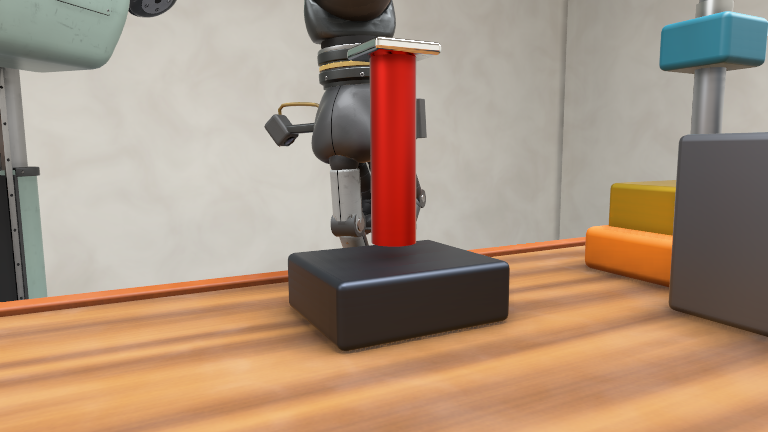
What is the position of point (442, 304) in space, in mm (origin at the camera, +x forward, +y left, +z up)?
(311, -35, -53)

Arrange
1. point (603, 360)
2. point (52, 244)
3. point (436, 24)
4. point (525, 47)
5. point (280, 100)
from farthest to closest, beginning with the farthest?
1. point (525, 47)
2. point (436, 24)
3. point (280, 100)
4. point (52, 244)
5. point (603, 360)

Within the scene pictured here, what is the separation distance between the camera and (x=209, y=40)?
3.21 m

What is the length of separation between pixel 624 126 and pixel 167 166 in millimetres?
3313

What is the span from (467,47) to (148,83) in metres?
2.34

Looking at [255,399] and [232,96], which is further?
[232,96]

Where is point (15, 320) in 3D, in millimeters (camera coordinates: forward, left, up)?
(346, 246, -70)

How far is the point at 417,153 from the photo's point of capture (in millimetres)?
3965

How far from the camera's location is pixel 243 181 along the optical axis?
339.4 cm

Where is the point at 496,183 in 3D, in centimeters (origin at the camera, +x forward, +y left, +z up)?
(434.1, -94.0, 27.2)

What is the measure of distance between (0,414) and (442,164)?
12.916 feet

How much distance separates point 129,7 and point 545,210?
414.9 cm

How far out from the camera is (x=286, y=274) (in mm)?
450

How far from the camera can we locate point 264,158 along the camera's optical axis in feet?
11.29

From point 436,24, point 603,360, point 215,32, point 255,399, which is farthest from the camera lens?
point 436,24

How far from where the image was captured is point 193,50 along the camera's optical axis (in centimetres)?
317.2

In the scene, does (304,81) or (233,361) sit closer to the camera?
(233,361)

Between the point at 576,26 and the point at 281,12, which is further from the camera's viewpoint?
the point at 576,26

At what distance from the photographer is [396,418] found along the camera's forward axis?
21.6 cm

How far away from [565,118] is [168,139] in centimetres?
322.7

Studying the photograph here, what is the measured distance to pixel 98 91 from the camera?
2.97 m

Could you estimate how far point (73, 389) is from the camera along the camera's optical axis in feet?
0.80

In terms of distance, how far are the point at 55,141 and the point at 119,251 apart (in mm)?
708
